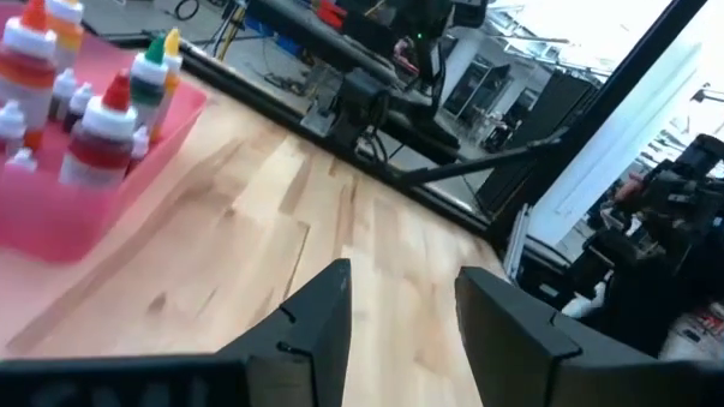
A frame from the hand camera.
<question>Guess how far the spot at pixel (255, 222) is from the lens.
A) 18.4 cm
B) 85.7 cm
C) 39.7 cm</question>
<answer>C) 39.7 cm</answer>
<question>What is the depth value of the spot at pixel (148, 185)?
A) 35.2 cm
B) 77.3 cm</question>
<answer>A) 35.2 cm</answer>
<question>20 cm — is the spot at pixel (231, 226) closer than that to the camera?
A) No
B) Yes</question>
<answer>A) No</answer>
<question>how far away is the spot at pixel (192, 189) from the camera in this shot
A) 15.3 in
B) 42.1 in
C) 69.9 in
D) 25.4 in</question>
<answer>A) 15.3 in</answer>
